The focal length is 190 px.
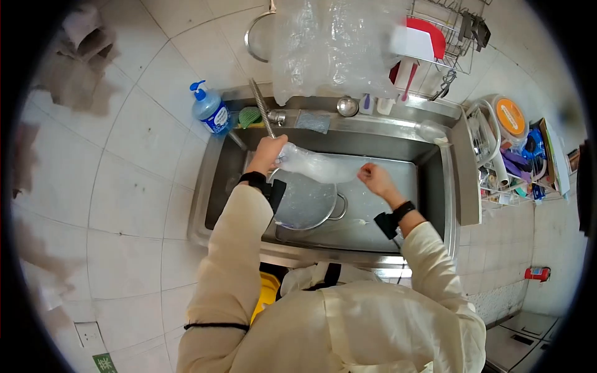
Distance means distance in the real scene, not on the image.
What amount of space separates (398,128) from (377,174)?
287 millimetres

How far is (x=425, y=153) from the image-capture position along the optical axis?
2.055ft

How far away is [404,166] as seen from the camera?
729 millimetres

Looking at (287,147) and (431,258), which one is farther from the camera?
(287,147)

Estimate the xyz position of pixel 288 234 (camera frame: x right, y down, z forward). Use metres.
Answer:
(-0.052, 0.182, 0.734)

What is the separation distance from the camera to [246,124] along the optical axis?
657 mm

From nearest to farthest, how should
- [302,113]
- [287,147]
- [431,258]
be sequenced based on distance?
[431,258] → [287,147] → [302,113]

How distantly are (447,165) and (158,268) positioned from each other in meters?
1.069

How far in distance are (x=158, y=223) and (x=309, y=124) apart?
623mm

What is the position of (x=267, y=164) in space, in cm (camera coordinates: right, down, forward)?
(-7.4, -5.2, 40.9)

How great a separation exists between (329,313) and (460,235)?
57.7 cm

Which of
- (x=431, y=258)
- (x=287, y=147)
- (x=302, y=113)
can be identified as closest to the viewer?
(x=431, y=258)

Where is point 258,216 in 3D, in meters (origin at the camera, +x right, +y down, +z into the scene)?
(-0.074, 0.048, 0.321)

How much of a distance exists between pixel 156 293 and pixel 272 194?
558 millimetres

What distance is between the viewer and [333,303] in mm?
226

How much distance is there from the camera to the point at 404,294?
22.1 centimetres

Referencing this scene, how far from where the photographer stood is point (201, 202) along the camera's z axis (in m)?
0.643

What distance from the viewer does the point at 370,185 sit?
1.509 ft

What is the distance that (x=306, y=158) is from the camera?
19.96 inches

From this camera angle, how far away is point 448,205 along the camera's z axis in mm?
516

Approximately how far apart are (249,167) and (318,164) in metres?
0.202

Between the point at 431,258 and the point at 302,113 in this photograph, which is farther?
the point at 302,113
